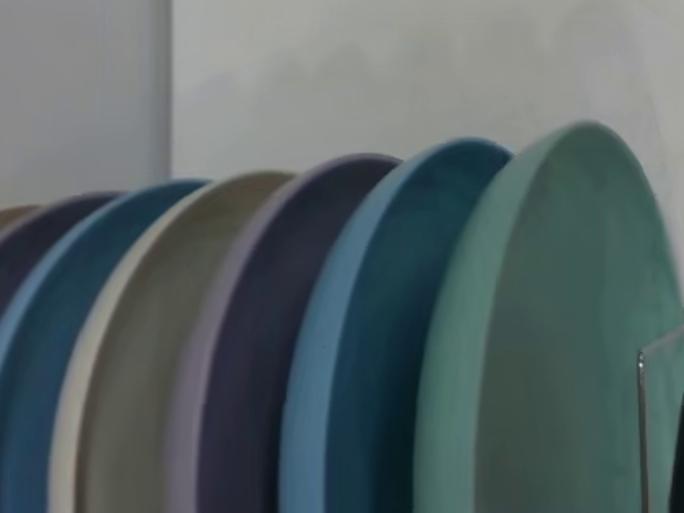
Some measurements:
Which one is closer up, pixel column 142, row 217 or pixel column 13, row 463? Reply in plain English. Going with pixel column 13, row 463.
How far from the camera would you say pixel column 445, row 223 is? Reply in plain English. Pixel column 445, row 223 sits about 0.304m away.
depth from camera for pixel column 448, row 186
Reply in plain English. Depth: 0.306m.
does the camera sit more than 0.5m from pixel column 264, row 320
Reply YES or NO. NO
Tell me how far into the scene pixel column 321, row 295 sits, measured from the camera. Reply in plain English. Somewhere near 0.252m.
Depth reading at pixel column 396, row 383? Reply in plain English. 0.267m, roughly.
